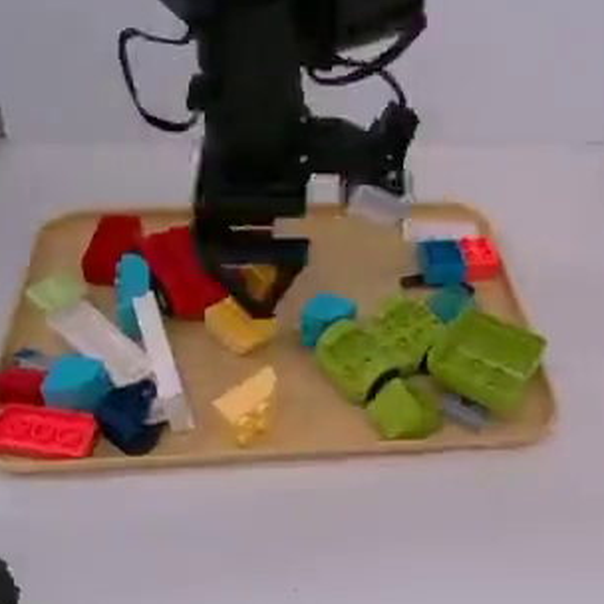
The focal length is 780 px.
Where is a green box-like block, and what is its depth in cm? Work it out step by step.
Pixel: (487, 356)
Endpoints: (441, 336), (527, 378)
Size in the image = sqrt((527 - 441)^2 + (378 - 336)^2) = 96 px
True size ≈ 6.4 cm
Depth = focal length * true size / size in the image = 780 * 6.4 / 96 = 52.0 cm
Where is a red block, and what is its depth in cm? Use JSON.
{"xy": [24, 432], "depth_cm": 48.1}
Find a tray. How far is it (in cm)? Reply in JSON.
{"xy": [360, 259], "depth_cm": 65.2}
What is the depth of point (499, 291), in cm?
63.6
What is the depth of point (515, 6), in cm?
72.7
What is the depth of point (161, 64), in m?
0.732
